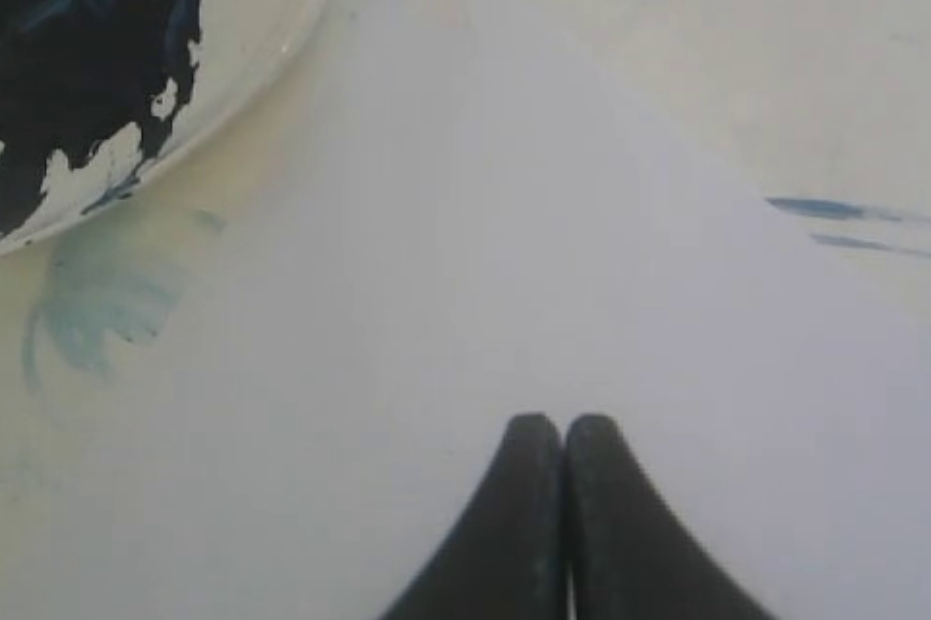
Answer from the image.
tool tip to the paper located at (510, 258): 12 cm.
